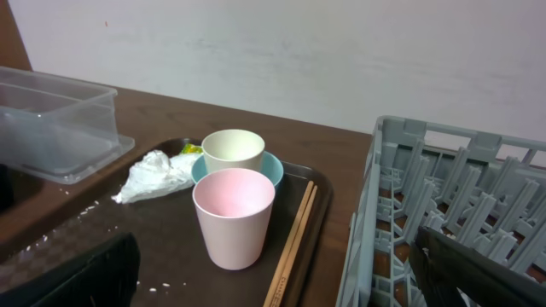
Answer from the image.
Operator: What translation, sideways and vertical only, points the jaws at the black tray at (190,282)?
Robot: 0.078 m to the left and 0.155 m down
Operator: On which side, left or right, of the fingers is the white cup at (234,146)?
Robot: Left
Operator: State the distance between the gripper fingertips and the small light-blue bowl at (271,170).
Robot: 0.280 m
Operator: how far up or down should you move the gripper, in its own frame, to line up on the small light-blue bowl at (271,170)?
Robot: 0.107 m down
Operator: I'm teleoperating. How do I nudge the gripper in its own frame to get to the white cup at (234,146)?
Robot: 0.048 m to the left, 0.070 m down and 0.256 m forward
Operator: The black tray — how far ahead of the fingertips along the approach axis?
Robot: 0.118 m
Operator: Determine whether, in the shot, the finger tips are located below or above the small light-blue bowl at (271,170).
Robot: Below
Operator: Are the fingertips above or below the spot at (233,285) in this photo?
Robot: Above
